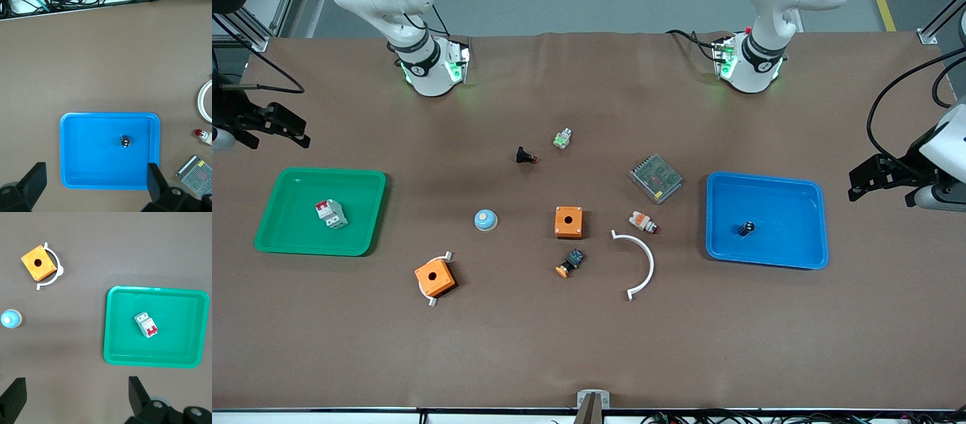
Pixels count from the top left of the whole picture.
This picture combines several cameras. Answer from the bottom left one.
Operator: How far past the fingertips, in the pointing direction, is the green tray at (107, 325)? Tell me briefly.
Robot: 40.4 cm or so.
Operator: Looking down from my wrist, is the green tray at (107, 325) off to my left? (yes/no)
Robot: no
